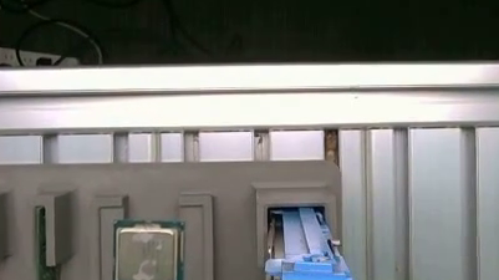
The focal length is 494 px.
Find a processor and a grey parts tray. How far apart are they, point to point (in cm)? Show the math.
Processor: pixel (146, 257), depth: about 25.8 cm
Grey parts tray: pixel (20, 180), depth: about 26.8 cm
Offset across the image: about 8.2 cm
Depth offset = 26.8 - 25.8 = 1.0 cm
Total distance = sqrt(offset across the image^2 + depth offset^2) = sqrt(8.2^2 + 1.0^2) = 8.3 cm
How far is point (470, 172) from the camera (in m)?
0.29
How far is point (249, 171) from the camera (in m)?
0.27
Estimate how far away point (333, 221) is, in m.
0.27
